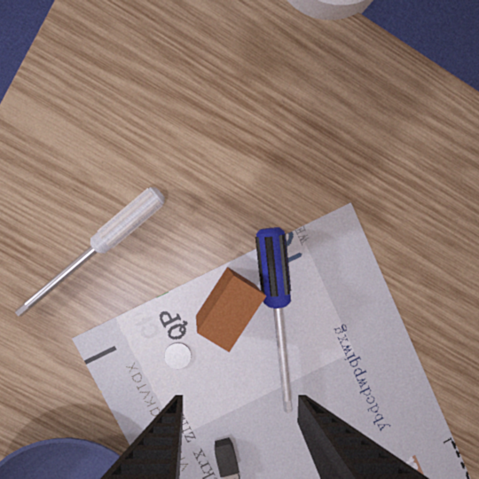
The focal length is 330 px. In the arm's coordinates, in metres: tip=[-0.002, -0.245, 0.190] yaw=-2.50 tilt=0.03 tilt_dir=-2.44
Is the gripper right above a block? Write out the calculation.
Block: pixel (228, 310)
Spot straight below the gripper: (216, 318)
Gap right in the picture ≈ 0.008 m
Gap up in the picture ≈ 0.006 m
Picture right, in the arm's axes = (cos(yaw), sin(yaw)) = (cos(-2.50), sin(-2.50)) = (-0.801, -0.598)
Picture up, in the arm's axes = (-sin(yaw), cos(yaw)) = (0.598, -0.801)
Move = gap right × picture right + gap up × picture up = 0.008 × (-0.801, -0.598) + 0.006 × (0.598, -0.801) = (-0.003, -0.010) m
New position = tip + move = (-0.002, -0.245) + (-0.003, -0.010) = (-0.005, -0.255) m
Distance to move = √((-0.003)² + (-0.010)²) = 0.010 m
Lined up (within 0.02 m)? 0.010 < 0.02, so yes
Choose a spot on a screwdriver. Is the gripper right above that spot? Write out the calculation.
Screwdriver: pixel (276, 294)
Spot straight below the gripper: (216, 318)
Gap right in the picture ≈ 0.044 m
Gap up in the picture ≈ 0.012 m
Picture right, in the arm's axes = (cos(yaw), sin(yaw)) = (cos(-2.50), sin(-2.50)) = (-0.801, -0.598)
Picture up, in the arm's axes = (-sin(yaw), cos(yaw)) = (0.598, -0.801)
Move = gap right × picture right + gap up × picture up = 0.044 × (-0.801, -0.598) + 0.012 × (0.598, -0.801) = (-0.028, -0.036) m
New position = tip + move = (-0.002, -0.245) + (-0.028, -0.036) = (-0.030, -0.281) m
Distance to move = √((-0.028)² + (-0.036)²) = 0.046 m
Lined up (within 0.02 m)? 0.046 ≥ 0.02, so no
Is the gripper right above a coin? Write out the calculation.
Coin: pixel (177, 356)
Spot straight below the gripper: (216, 318)
Gap right in the picture ≈ -0.027 m
Gap up in the picture ≈ -0.041 m
Picture right, in the arm's axes = (cos(yaw), sin(yaw)) = (cos(-2.50), sin(-2.50)) = (-0.801, -0.598)
Picture up, in the arm's axes = (-sin(yaw), cos(yaw)) = (0.598, -0.801)
Move = gap right × picture right + gap up × picture up = -0.027 × (-0.801, -0.598) + (-0.041) × (0.598, -0.801) = (-0.003, 0.049) m
New position = tip + move = (-0.002, -0.245) + (-0.003, 0.049) = (-0.005, -0.196) m
Distance to move = √((-0.003)² + 0.049²) = 0.049 m
Lined up (within 0.02 m)? 0.049 ≥ 0.02, so no
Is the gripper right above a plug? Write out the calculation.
Plug: pixel (226, 459)
Spot straight below the gripper: (216, 318)
Gap right in the picture ≈ 0.012 m
Gap up in the picture ≈ -0.121 m
Picture right, in the arm's axes = (cos(yaw), sin(yaw)) = (cos(-2.50), sin(-2.50)) = (-0.801, -0.598)
Picture up, in the arm's axes = (-sin(yaw), cos(yaw)) = (0.598, -0.801)
Move = gap right × picture right + gap up × picture up = 0.012 × (-0.801, -0.598) + (-0.121) × (0.598, -0.801) = (-0.082, 0.090) m
New position = tip + move = (-0.002, -0.245) + (-0.082, 0.090) = (-0.084, -0.155) m
Distance to move = √((-0.082)² + 0.090²) = 0.122 m
Lined up (within 0.02 m)? 0.122 ≥ 0.02, so no
